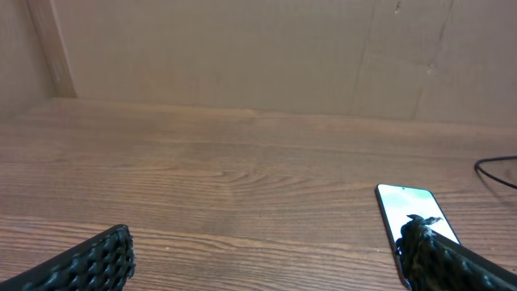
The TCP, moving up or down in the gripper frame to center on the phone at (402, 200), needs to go 14.9 centimeters down.
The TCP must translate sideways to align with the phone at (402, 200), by 19.3 centimeters to the right.
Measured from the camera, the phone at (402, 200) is 35.2 centimeters away.
